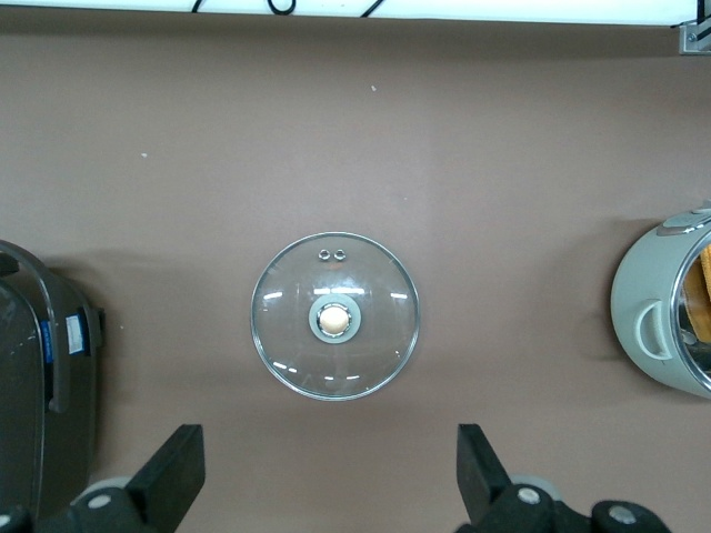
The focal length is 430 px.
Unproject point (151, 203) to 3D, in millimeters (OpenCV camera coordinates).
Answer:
(-293, -96, 606)

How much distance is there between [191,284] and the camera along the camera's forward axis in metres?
0.609

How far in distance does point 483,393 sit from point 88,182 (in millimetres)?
640

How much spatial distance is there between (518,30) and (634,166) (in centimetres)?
26.3

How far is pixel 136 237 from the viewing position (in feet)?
1.985

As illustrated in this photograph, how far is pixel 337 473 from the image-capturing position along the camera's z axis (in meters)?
0.617

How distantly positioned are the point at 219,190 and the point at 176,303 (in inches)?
6.77

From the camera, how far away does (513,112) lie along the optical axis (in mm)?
623

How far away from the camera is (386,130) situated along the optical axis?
0.617m

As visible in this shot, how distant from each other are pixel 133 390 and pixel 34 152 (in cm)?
36.2

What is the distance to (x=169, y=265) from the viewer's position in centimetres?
60.7

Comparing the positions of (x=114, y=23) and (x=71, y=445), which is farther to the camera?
(x=114, y=23)

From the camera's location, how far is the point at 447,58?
2.032 ft

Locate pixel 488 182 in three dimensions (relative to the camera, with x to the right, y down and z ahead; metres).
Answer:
(0.187, -0.129, 0.623)

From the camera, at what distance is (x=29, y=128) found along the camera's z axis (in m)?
0.599

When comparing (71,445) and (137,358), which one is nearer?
(71,445)
